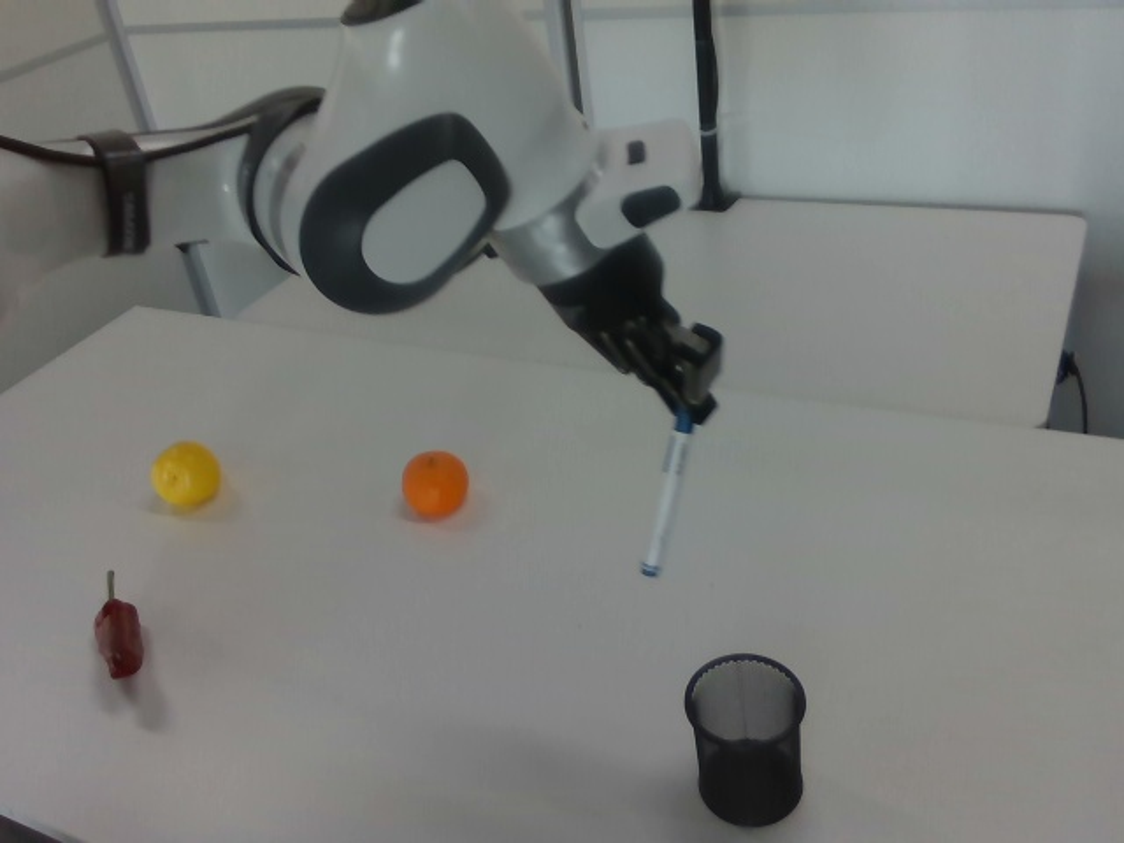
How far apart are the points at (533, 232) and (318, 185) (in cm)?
12.6
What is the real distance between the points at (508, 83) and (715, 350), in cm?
22.0
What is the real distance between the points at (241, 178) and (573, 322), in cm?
21.1
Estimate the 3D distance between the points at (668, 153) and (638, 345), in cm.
13.4
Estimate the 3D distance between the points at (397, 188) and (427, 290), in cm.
6.1
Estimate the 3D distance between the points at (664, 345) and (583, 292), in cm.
7.1
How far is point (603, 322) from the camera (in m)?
0.652
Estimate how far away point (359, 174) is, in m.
0.517
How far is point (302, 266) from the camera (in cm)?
54.0
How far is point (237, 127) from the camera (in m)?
0.598
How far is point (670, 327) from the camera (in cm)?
66.7
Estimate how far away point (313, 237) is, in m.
0.524
